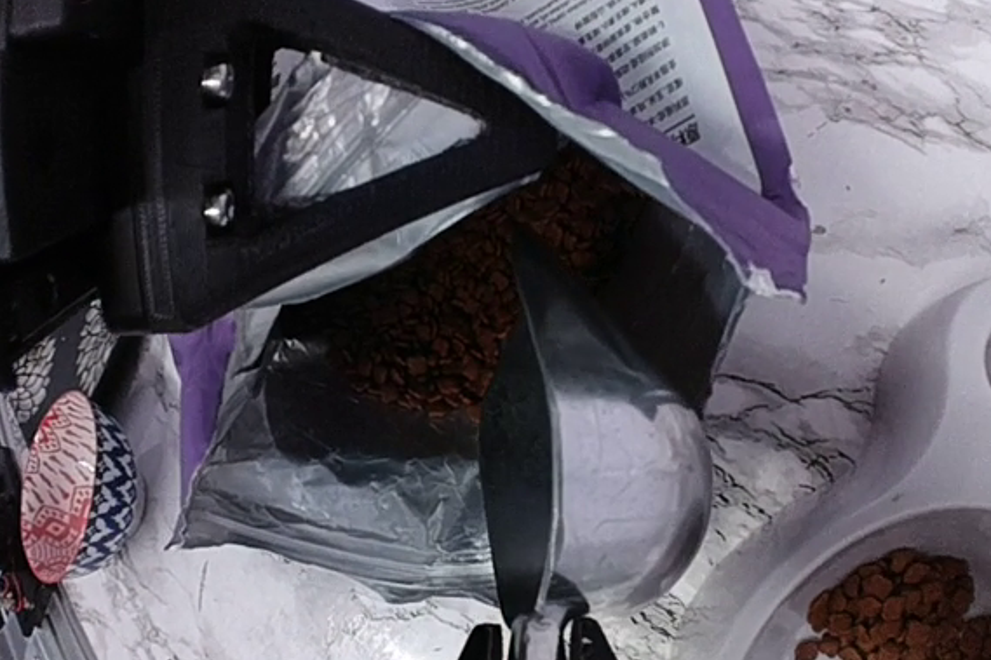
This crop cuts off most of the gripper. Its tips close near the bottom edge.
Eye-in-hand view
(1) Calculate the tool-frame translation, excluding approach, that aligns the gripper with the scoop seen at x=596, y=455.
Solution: Right by 0.9 centimeters and up by 3.5 centimeters.
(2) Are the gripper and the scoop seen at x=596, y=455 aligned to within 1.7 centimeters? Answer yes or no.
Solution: No.
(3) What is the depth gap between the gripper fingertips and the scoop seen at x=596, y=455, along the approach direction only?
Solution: 0.9 centimeters.
